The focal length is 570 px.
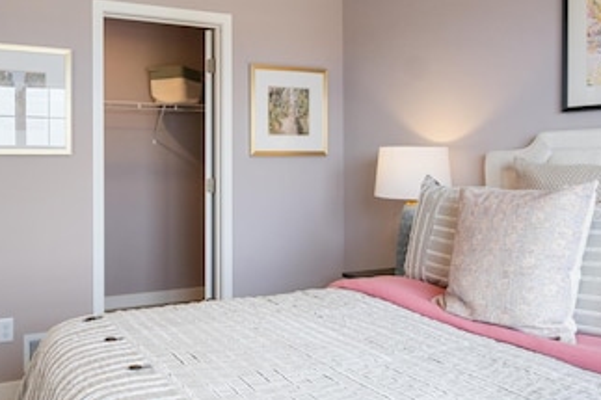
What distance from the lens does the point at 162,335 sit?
164 cm

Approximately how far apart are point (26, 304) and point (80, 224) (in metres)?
0.51

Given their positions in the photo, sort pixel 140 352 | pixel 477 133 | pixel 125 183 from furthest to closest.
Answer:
1. pixel 125 183
2. pixel 477 133
3. pixel 140 352

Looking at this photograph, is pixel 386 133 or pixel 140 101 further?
pixel 140 101

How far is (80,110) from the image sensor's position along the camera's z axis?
3018 mm

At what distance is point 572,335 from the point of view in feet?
5.44

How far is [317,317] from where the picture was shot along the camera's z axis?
1.89 m

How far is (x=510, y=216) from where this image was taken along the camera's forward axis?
5.86 feet

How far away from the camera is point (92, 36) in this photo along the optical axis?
3020 mm

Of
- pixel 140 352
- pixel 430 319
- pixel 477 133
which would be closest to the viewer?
pixel 140 352

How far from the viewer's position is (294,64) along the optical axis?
3.73 meters

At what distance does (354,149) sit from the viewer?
382 centimetres

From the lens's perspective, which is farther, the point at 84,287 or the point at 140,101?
the point at 140,101

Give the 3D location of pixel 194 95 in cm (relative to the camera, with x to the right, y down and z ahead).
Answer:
(-87, -85, 446)

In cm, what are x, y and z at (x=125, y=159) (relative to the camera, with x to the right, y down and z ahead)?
(-146, -34, 452)

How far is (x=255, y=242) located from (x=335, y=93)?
1154mm

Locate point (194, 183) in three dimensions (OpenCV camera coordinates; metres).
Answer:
(-0.94, -0.15, 4.88)

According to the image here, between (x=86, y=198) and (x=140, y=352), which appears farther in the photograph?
(x=86, y=198)

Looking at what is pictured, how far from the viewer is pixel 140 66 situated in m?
4.51

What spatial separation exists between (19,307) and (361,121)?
235 centimetres

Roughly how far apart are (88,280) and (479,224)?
7.18ft

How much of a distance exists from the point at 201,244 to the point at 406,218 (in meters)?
2.54

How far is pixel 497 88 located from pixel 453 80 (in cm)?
28
